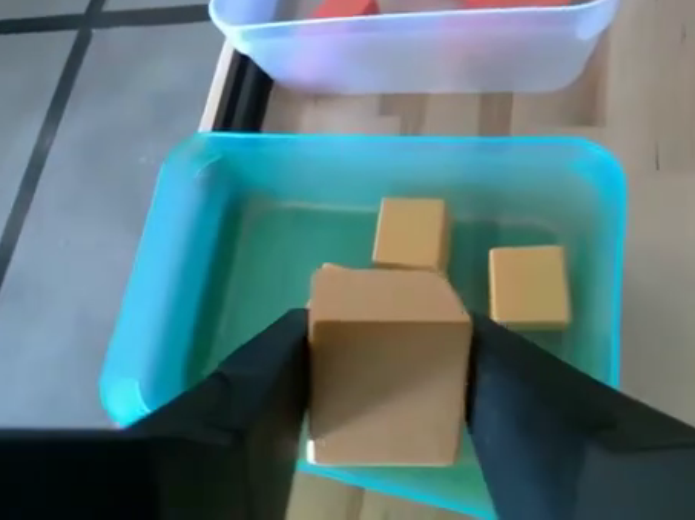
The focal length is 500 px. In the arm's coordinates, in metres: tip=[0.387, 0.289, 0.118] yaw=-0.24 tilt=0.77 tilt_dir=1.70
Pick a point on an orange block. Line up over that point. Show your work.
Orange block: at (388, 368)
Where the gripper would land: (389, 334)
Gap right in the image ≈ 0.003 m
Gap up in the image ≈ -0.009 m
Image right, in the arm's axes = (cos(yaw), sin(yaw)) = (cos(-0.24), sin(-0.24)) = (0.971, -0.238)
Image up, in the arm's axes = (-sin(yaw), cos(yaw)) = (0.238, 0.971)
Move = gap right · image right + gap up · image up = 0.003 · (0.971, -0.238) + (-0.009) · (0.238, 0.971) = (0.001, -0.009) m
New position = tip + move = (0.387, 0.289) + (0.001, -0.009) = (0.388, 0.280) m
Length of the move = √(0.001² + (-0.009)²) = 0.009 m
Lined up to begin with (within 0.02 m)? 0.009 < 0.02, so yes
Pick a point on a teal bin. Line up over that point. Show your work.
Teal bin: at (181, 275)
Where the gripper would land: (389, 334)
Gap right in the image ≈ -0.119 m
Gap up in the image ≈ 0.049 m
Image right, in the arm's axes = (cos(yaw), sin(yaw)) = (cos(-0.24), sin(-0.24)) = (0.971, -0.238)
Image up, in the arm's axes = (-sin(yaw), cos(yaw)) = (0.238, 0.971)
Move = gap right · image right + gap up · image up = -0.119 · (0.971, -0.238) + 0.049 · (0.238, 0.971) = (-0.104, 0.076) m
New position = tip + move = (0.387, 0.289) + (-0.104, 0.076) = (0.283, 0.365) m
Length of the move = √((-0.104)² + 0.076²) = 0.129 m
Lined up to begin with (within 0.02 m)? 0.129 ≥ 0.02, so no
